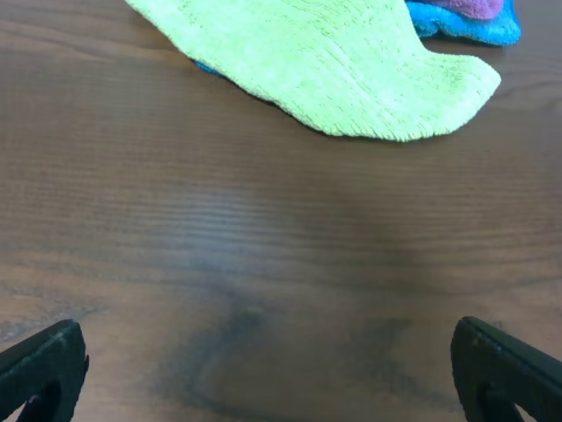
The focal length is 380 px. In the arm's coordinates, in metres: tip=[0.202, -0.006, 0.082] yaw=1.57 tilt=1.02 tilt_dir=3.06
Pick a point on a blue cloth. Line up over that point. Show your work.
Blue cloth: pixel (498, 31)
Where the gripper would land: (234, 399)
Gap right in the image ≈ 0.223 m
Gap up in the image ≈ 0.303 m
Image right, in the arm's axes = (cos(yaw), sin(yaw)) = (cos(1.57), sin(1.57)) = (0.001, 1.000)
Image up, in the arm's axes = (-sin(yaw), cos(yaw)) = (-1.000, 0.001)
Move = gap right × image right + gap up × image up = 0.223 × (0.001, 1.000) + 0.303 × (-1.000, 0.001) = (-0.303, 0.223) m
Target = tip + move = (0.202, -0.006) + (-0.303, 0.223) = (-0.101, 0.217) m
Distance to move = √((-0.303)² + 0.223²) = 0.376 m
Already lined up (within 0.02 m)? 0.376 ≥ 0.02, so no
